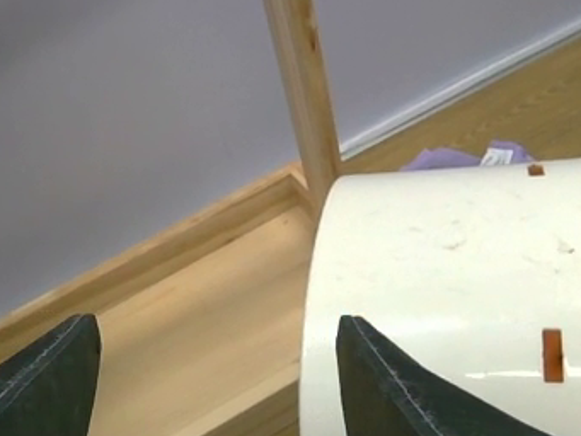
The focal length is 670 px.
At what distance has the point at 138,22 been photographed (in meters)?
0.61

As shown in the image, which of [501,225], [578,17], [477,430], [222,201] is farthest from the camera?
[578,17]

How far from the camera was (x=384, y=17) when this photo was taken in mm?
741

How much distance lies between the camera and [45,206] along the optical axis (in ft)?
2.17

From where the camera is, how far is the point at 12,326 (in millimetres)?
636

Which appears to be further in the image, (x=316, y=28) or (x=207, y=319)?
(x=207, y=319)

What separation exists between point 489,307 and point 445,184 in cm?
8.7

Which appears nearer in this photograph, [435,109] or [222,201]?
[222,201]

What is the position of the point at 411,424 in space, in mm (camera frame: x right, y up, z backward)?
(16, -27, -87)

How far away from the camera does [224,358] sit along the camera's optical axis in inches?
23.70

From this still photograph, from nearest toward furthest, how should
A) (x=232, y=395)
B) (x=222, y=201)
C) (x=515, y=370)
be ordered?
(x=515, y=370)
(x=232, y=395)
(x=222, y=201)

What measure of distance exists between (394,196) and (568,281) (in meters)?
0.10

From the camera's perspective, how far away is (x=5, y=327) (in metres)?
0.63

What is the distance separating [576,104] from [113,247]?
0.54 meters

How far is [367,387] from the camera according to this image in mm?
116

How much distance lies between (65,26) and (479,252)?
433 mm

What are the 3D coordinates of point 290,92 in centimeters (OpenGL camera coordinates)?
(-0.1, 9.6, -52.2)

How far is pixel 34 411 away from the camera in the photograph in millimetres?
102

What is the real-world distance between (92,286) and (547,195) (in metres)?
0.47

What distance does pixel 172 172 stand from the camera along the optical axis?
714 mm

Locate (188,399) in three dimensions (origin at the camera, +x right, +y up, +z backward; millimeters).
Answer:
(-90, -160, -578)

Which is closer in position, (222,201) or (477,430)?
(477,430)

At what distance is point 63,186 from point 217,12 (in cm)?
22.8
